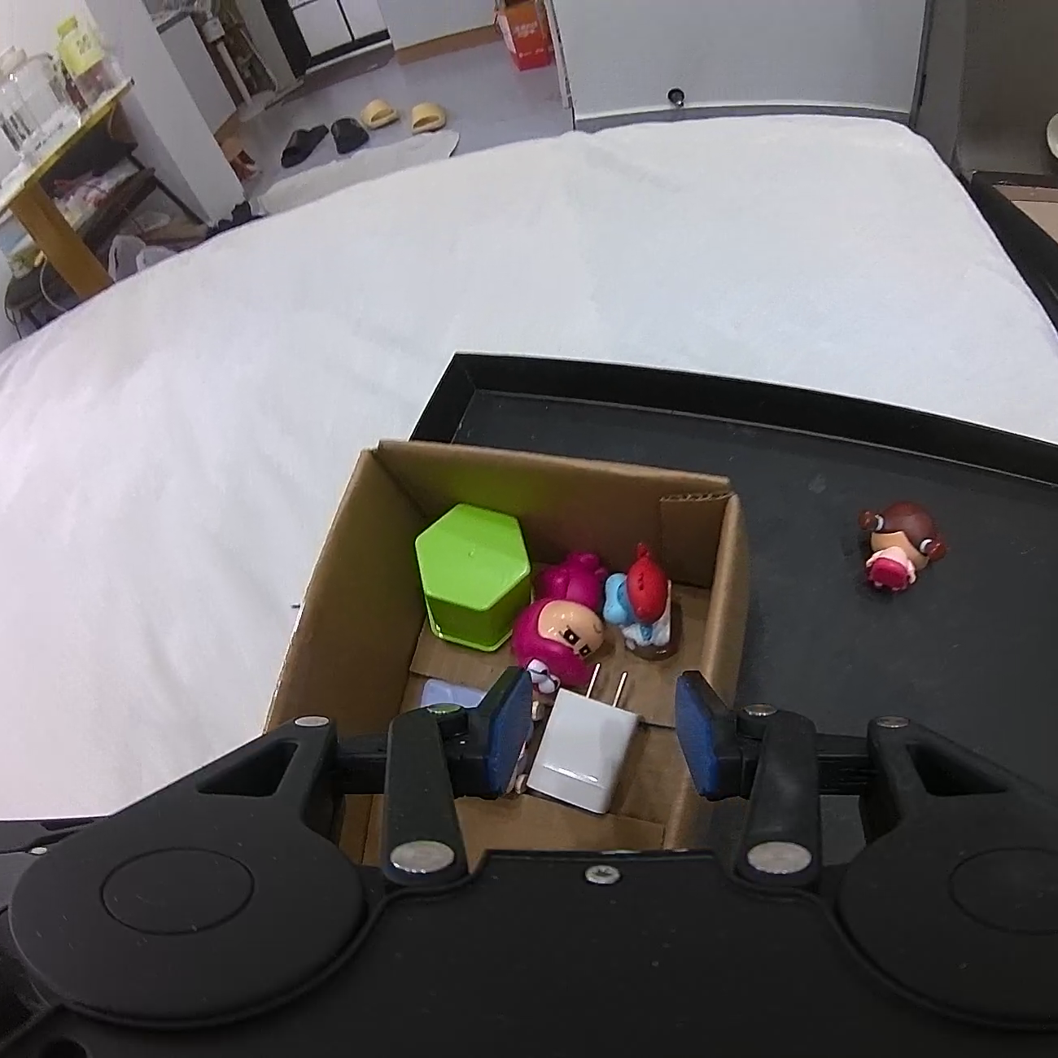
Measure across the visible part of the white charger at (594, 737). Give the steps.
True size ~ 3.5 cm
Edge pixels: (548, 722), (627, 749)
Apparent size = sqrt((627 - 548)**2 + (749 - 722)**2) = 83 px
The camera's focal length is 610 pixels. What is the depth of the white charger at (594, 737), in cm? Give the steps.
Depth = focal length * true size / apparent size = 610 * 3.5 / 83 = 25.7 cm
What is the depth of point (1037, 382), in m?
0.321
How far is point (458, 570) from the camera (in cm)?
24.9
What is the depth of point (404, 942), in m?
0.044
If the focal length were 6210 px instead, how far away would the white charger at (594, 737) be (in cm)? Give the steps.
Depth = focal length * true size / apparent size = 6210 * 3.5 / 83 = 261.9 cm
